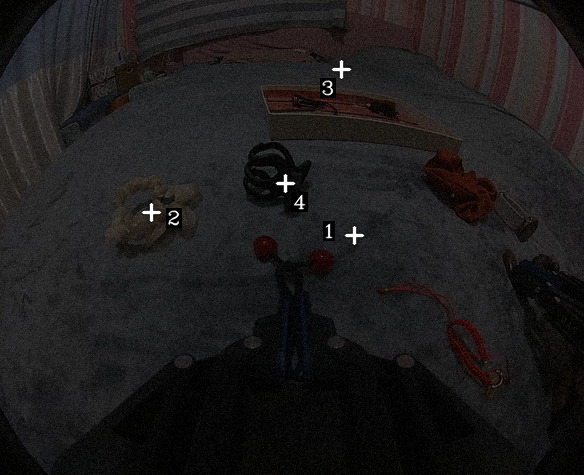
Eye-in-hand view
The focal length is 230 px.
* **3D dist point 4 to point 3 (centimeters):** 131
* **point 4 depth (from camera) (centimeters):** 17
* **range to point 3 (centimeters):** 101
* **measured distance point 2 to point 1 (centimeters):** 15
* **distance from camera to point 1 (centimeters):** 16
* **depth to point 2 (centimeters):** 14
